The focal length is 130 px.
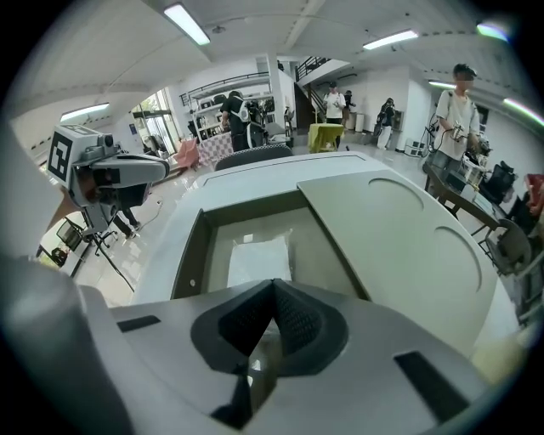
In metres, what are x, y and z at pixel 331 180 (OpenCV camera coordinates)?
(0.082, -0.053, 0.167)

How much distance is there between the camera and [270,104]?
2356mm

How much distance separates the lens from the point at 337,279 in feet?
0.36

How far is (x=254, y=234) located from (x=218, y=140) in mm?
2658

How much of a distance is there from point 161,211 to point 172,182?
154.0 cm

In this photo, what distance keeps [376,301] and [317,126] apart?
253.9 cm

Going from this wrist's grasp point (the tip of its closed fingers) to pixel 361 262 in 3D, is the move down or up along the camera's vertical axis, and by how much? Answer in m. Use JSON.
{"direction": "up", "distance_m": 0.021}

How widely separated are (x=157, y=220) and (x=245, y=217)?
261.9 cm

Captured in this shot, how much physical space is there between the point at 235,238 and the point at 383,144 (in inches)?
193.94

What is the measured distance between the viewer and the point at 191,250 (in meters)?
0.13

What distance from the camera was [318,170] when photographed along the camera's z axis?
311 mm

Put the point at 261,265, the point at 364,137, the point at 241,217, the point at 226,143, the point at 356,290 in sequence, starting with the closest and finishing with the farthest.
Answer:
1. the point at 356,290
2. the point at 261,265
3. the point at 241,217
4. the point at 226,143
5. the point at 364,137

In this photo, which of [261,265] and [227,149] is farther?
[227,149]

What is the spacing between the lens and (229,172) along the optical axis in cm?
38.0

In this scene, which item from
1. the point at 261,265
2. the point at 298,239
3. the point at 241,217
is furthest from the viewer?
the point at 241,217

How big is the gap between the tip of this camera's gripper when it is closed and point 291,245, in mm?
55

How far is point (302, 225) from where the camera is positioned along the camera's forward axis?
0.559 ft

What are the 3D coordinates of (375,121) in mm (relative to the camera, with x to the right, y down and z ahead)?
(3614, -3445, 3180)

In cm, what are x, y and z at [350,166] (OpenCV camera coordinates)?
(21.8, -14.7, 31.6)

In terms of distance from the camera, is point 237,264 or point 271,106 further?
point 271,106

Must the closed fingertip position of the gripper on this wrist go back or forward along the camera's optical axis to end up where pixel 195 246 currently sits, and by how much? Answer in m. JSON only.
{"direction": "forward", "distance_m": 0.032}

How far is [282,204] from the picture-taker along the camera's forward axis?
189 mm

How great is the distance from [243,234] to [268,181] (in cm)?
16.9

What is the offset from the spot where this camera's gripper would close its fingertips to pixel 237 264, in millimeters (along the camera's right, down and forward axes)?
(-32, -2, 29)

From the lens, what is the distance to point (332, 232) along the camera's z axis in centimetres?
10.3

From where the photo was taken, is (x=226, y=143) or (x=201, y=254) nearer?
(x=201, y=254)

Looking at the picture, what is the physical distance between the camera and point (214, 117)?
99.79 inches
